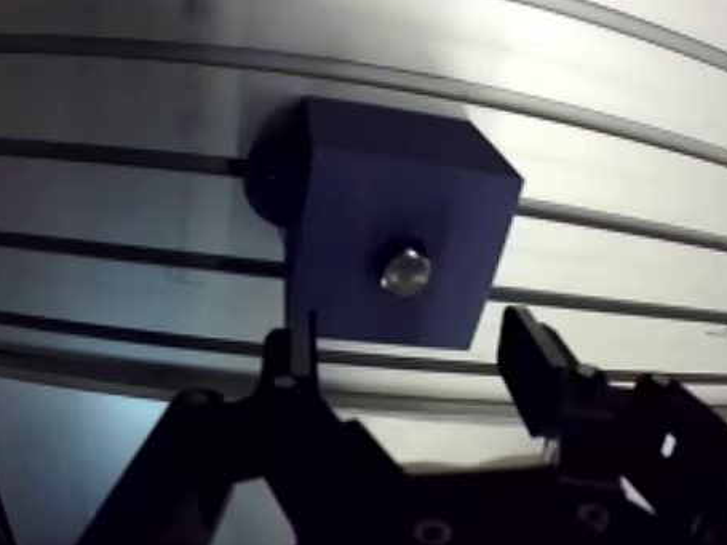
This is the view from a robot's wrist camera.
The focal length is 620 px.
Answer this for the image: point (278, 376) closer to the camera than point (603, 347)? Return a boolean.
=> true
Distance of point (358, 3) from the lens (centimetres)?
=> roughly 23.6 centimeters
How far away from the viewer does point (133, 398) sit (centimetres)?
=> roughly 31.2 centimeters
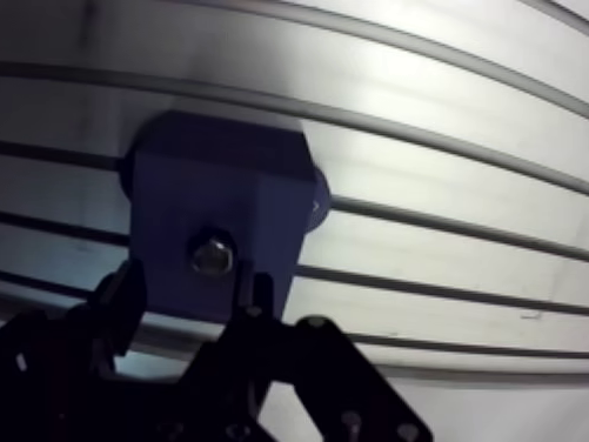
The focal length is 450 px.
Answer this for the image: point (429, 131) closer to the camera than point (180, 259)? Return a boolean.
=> false
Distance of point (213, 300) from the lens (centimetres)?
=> roughly 20.2 centimeters
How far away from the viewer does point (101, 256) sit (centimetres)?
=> roughly 27.1 centimeters
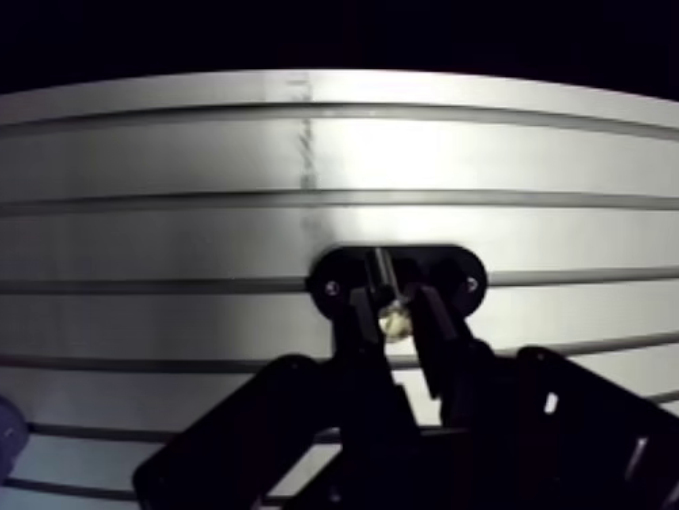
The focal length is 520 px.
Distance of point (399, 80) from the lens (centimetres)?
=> roughly 28.9 centimeters
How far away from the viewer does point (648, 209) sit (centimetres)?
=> roughly 31.9 centimeters
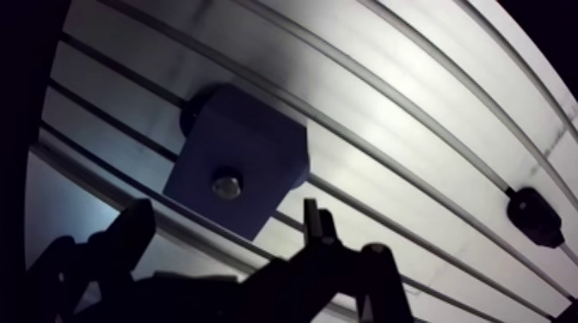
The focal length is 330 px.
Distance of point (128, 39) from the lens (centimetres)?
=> roughly 24.0 centimeters
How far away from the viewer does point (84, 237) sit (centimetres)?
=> roughly 32.7 centimeters
